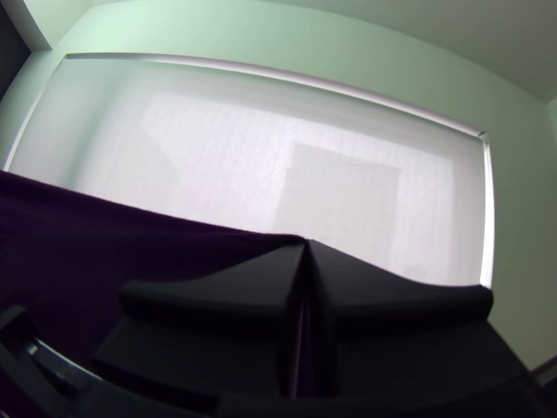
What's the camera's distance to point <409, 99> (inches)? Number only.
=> 28.7
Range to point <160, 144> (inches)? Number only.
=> 27.7
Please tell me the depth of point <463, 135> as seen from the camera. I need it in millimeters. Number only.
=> 726
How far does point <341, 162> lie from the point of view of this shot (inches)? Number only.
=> 27.4
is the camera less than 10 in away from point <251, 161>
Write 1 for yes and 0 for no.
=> 0
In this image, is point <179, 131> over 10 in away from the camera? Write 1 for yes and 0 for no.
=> 1
